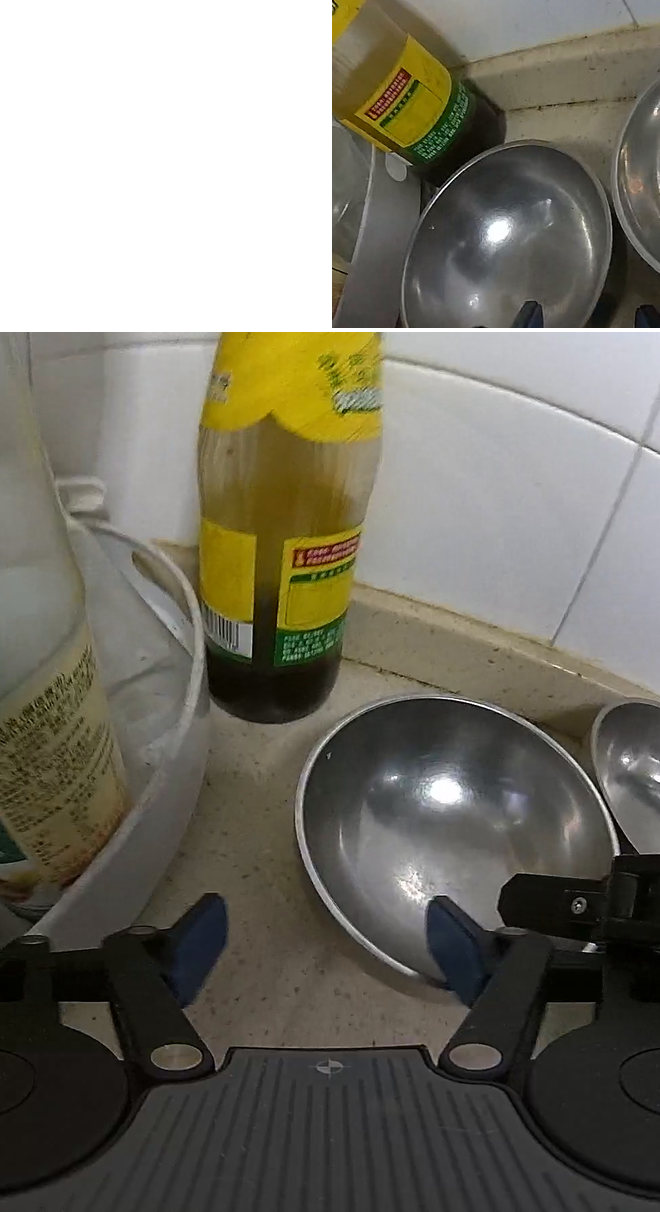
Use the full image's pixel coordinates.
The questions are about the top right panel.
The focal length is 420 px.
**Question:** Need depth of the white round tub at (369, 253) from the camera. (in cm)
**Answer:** 23.7

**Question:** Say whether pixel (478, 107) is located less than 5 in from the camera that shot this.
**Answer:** nope

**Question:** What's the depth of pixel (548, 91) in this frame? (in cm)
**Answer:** 26.6

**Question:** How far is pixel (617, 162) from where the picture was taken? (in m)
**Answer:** 0.160

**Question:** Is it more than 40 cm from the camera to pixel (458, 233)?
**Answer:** nope

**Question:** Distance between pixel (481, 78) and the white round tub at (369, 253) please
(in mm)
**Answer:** 133

